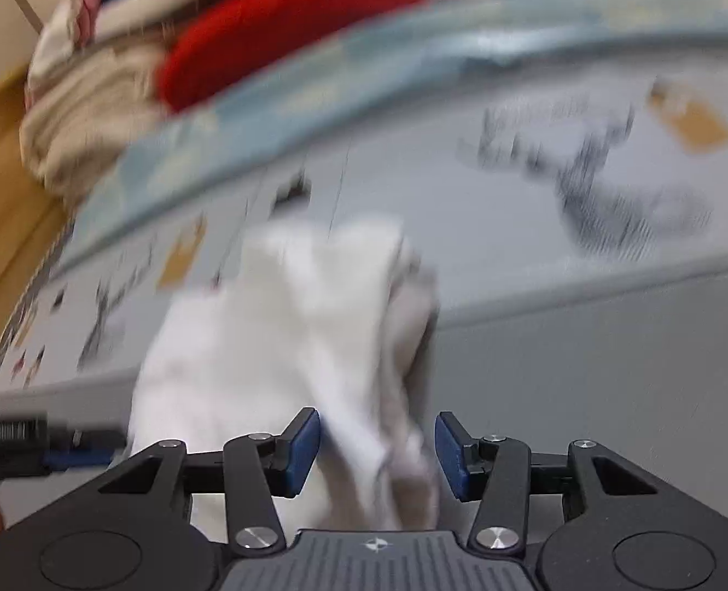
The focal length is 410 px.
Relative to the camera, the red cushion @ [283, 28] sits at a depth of 26 inches.
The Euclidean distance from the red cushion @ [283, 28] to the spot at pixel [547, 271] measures 27 inches.
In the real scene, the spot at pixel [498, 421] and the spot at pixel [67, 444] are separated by 10 inches, point to point.
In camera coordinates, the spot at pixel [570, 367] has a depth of 8 inches.
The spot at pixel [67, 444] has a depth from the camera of 7 inches.
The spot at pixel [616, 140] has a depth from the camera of 12 inches.
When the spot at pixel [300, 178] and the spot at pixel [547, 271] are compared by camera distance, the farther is the spot at pixel [300, 178].
